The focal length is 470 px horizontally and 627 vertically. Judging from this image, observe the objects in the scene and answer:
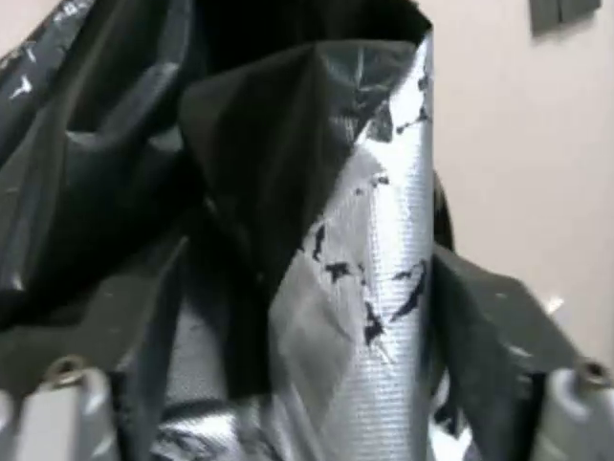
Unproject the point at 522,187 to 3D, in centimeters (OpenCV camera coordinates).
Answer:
(25.6, -3.7, 58.8)

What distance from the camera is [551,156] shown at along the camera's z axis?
0.624 m

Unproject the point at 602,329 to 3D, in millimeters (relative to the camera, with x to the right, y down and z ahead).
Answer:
(460, 118, 768)

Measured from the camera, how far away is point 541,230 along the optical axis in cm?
62.4

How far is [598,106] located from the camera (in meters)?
0.698

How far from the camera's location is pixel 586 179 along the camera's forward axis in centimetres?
69.4

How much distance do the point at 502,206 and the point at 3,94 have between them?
0.508 m

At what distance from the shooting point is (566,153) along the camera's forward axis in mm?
649

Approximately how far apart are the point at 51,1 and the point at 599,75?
27.41 inches

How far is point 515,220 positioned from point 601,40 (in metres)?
0.257

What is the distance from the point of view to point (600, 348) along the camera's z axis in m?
0.767

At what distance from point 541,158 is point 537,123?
0.110ft

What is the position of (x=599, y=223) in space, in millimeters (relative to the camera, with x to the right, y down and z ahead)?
(427, -6, 729)

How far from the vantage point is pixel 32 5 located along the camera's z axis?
0.811ft

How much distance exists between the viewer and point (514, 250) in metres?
0.587

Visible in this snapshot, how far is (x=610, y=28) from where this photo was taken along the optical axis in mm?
702
